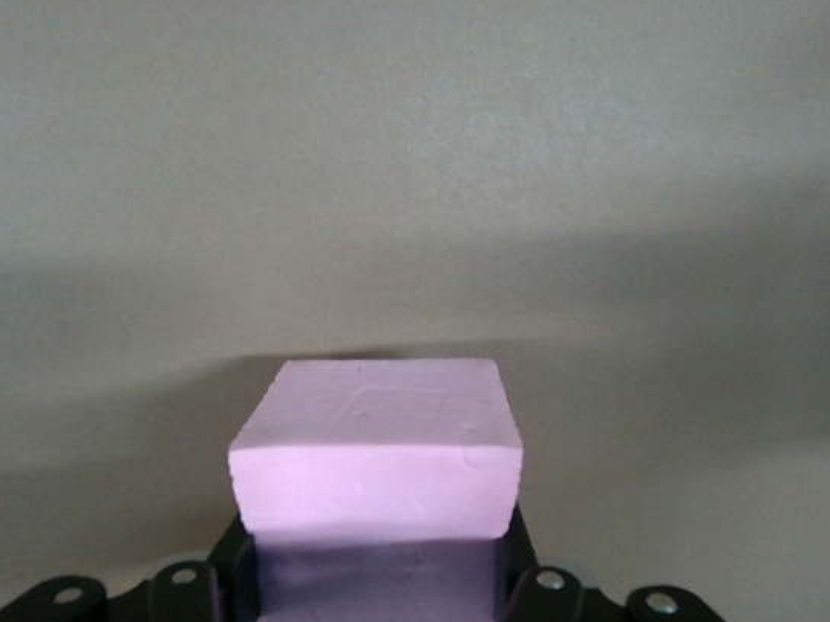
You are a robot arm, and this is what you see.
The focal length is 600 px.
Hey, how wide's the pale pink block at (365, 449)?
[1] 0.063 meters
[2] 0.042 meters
[1] 0.063 meters
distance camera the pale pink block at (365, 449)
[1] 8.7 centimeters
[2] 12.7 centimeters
[2] 12.7 centimeters
